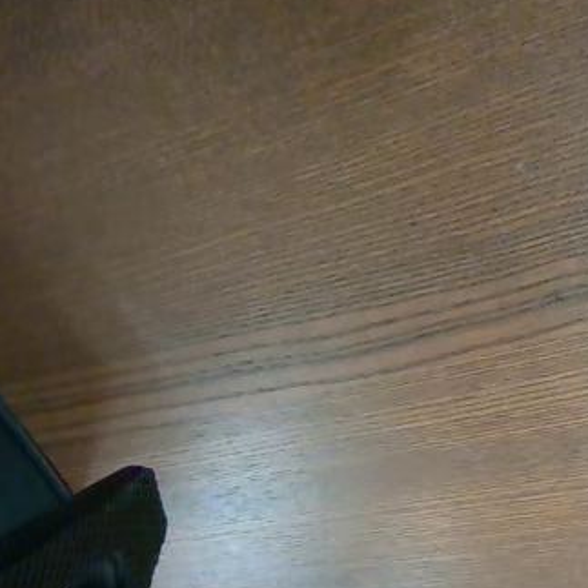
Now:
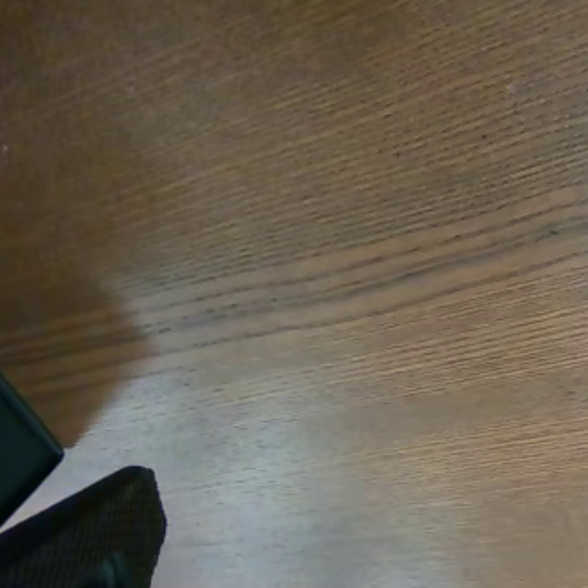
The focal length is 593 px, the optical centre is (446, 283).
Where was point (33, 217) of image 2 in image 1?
[62, 274]
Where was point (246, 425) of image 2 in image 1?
[257, 476]
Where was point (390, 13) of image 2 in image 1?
[408, 97]
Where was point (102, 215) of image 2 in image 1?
[128, 273]
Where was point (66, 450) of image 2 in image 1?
hidden
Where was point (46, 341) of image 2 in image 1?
[66, 391]
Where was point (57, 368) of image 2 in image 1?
[74, 417]
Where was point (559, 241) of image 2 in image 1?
[565, 307]
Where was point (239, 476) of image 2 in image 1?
[247, 526]
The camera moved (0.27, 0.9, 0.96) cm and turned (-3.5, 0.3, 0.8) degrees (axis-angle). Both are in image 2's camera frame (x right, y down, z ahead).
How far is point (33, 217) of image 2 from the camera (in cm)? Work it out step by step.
In image 1: (62, 274)
Lens distortion: small
Without the rotation = (62, 274) rotated by (3.5, -0.3, -0.8) degrees = (56, 243)
Disparity in y = 243 − 217 = 26 px
Pixels from centre = 243 − 283 = -40 px
Depth = (focal length × move down − pixels from centre × move ahead) ÷ disparity = (593 × 0.9 − (-40) × 0.96) ÷ 26 = (533.7 − (-38.4)) ÷ 26 = 572.1 ÷ 26 = 22.0 cm
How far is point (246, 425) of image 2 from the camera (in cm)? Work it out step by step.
In image 1: (257, 476)
Lens distortion: small
Without the rotation = (257, 476) rotated by (3.5, -0.3, -0.8) degrees = (259, 440)
Disparity in y = 440 − 425 = 15 px
Pixels from centre = 440 − 283 = 157 px
Depth = (focal length × move down − pixels from centre × move ahead) ÷ disparity = (593 × 0.9 − 157 × 0.96) ÷ 15 = (533.7 − 150.72) ÷ 15 = 382.98 ÷ 15 = 25.5 cm
